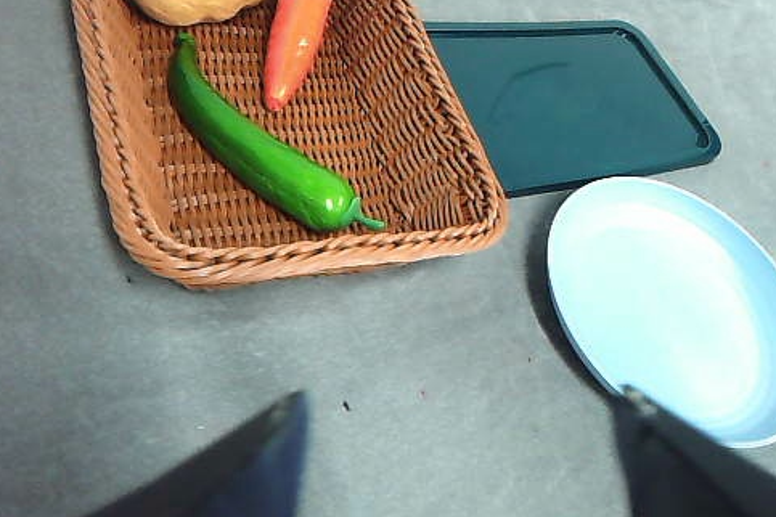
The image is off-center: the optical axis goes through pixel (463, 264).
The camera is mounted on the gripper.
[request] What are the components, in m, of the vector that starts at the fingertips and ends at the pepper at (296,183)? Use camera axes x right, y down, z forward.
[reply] (-0.086, -0.071, 0.249)
